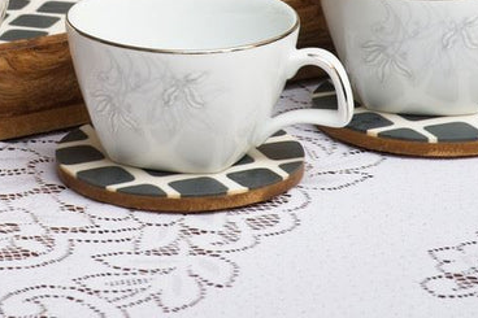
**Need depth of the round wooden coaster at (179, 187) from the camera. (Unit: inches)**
The depth is 35.2 in.

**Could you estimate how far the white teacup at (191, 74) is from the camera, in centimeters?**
The white teacup at (191, 74) sits about 88.0 cm away.

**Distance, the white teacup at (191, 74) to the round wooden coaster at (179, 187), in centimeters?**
About 4.6 cm.

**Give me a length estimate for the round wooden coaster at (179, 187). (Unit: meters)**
0.093 m, roughly.

